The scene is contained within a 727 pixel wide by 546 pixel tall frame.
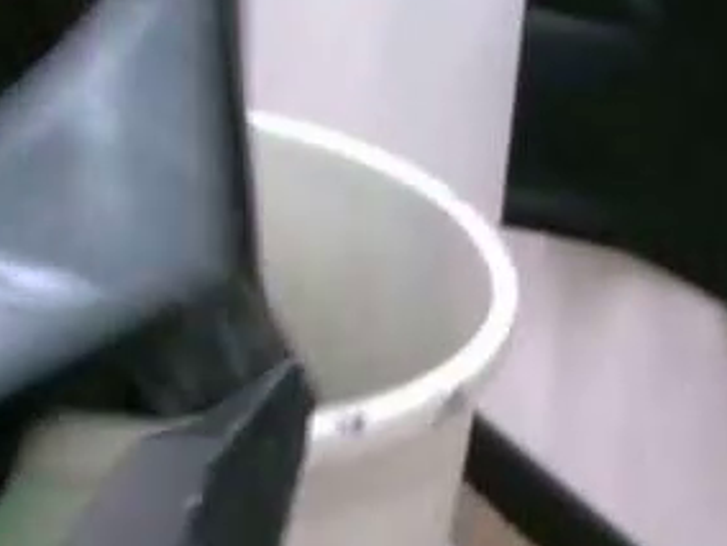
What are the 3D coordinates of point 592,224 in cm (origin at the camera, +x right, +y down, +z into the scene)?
(16.2, -2.6, 57.7)

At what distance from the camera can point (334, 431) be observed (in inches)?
9.20

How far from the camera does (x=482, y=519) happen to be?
71.8 cm

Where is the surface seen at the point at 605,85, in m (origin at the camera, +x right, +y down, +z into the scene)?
(0.161, -0.093, 0.546)

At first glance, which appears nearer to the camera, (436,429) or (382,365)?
(436,429)

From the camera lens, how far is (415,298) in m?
0.42

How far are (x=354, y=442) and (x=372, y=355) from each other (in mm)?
203

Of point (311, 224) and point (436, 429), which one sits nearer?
point (436, 429)

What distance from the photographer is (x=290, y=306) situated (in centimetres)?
46.4

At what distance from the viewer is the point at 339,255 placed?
1.476 feet

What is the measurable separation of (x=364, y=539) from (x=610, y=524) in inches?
16.92

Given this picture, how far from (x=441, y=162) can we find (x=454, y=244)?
0.36 m

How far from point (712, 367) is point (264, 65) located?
59.5 centimetres

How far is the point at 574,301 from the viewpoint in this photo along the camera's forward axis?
0.65 meters

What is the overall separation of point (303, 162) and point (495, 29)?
0.29 m

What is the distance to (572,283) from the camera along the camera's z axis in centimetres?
64.6

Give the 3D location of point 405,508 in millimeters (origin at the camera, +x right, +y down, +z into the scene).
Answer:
(14, 59, 275)

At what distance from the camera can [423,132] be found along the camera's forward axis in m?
0.77

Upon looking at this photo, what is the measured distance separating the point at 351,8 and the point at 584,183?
346 millimetres

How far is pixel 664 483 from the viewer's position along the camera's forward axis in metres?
0.59
